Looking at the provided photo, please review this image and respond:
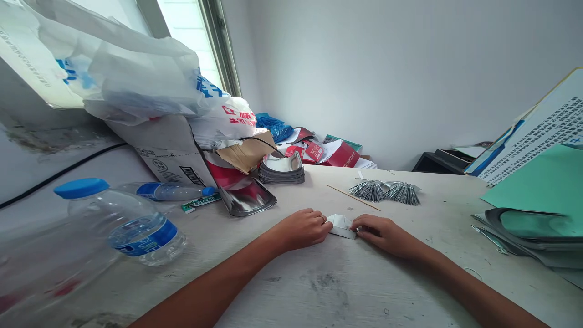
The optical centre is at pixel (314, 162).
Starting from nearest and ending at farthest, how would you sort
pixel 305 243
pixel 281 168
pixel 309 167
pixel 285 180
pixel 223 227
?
pixel 305 243 < pixel 223 227 < pixel 281 168 < pixel 285 180 < pixel 309 167

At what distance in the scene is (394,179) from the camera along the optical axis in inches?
22.09

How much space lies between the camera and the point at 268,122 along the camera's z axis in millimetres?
995

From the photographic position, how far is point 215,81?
738 millimetres

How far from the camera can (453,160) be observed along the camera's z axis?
1003 mm

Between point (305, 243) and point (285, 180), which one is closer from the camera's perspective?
point (305, 243)

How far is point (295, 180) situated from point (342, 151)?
0.624 m

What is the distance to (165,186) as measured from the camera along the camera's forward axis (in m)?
0.402

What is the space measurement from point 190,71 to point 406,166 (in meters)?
1.474

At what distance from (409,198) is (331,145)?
0.801 meters

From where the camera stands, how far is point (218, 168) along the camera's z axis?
40.2cm

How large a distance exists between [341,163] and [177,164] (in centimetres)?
82.7

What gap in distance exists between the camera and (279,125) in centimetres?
99.1

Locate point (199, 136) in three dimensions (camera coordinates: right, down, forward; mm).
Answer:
(-276, -84, 346)

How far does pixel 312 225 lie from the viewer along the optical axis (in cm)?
26.9

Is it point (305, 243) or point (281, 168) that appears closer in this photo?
point (305, 243)

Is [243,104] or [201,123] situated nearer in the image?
[201,123]

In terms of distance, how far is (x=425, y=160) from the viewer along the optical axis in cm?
118.1

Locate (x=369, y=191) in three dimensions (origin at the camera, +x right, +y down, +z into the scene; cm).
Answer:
(17.2, 11.8, 45.0)

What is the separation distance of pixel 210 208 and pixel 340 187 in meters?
0.382

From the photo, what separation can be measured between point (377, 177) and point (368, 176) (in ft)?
0.119

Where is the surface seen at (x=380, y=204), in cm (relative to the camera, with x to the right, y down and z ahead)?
(19.9, 16.4, 42.9)

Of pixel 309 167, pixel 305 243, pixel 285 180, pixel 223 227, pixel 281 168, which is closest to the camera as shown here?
pixel 305 243
